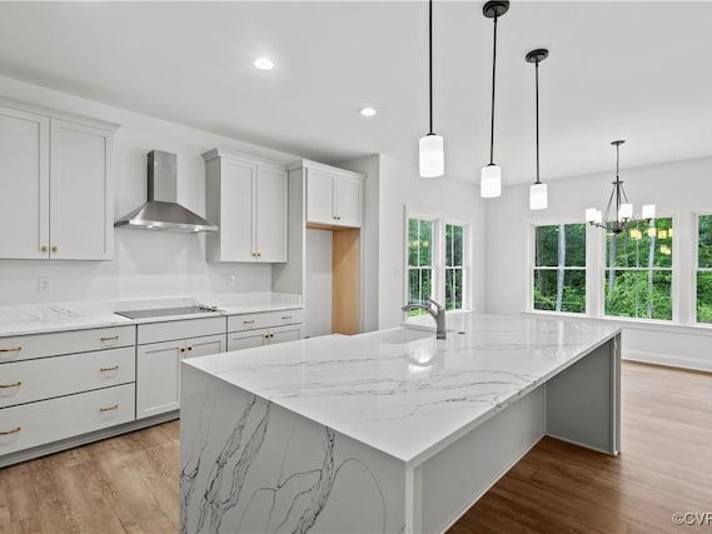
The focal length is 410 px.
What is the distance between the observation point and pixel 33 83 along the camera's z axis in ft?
9.58

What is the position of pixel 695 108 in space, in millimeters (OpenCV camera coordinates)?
(2841, -1332, 3452)

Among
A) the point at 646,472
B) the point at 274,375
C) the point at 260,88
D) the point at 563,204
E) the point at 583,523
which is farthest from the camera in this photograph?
the point at 563,204

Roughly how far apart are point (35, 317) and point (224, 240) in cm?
155

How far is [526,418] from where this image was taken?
2698mm

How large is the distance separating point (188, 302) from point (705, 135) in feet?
17.6

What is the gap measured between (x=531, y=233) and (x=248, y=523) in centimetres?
617

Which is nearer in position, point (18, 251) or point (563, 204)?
point (18, 251)

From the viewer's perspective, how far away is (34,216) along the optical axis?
2.80 metres

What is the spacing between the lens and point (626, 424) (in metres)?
3.29

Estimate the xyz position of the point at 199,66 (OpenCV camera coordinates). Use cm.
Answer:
(-104, -133, 270)

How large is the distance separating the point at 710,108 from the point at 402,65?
2.76m

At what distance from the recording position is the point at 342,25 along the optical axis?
7.44ft

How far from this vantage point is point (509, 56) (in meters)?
2.59

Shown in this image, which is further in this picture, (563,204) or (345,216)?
(563,204)

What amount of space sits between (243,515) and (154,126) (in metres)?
3.36

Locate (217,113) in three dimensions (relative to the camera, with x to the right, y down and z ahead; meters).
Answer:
(-1.20, -1.33, 3.50)

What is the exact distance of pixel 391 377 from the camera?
150 cm

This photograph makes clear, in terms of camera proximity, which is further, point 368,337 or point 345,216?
point 345,216

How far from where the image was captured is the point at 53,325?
8.87 feet

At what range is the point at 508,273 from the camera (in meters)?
6.66

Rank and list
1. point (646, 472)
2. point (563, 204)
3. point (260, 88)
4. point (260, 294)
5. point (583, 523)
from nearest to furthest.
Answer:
point (583, 523) < point (646, 472) < point (260, 88) < point (260, 294) < point (563, 204)

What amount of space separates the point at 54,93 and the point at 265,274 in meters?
2.39
